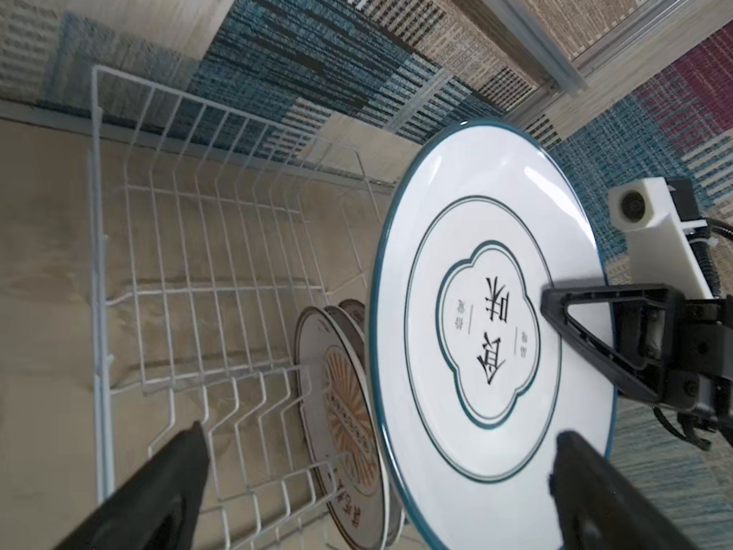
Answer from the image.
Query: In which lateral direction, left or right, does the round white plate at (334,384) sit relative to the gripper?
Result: left
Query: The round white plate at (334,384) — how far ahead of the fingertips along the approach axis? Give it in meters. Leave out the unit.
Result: 0.235
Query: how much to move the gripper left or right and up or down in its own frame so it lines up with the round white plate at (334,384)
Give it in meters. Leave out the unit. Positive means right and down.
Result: -0.040, 0.229
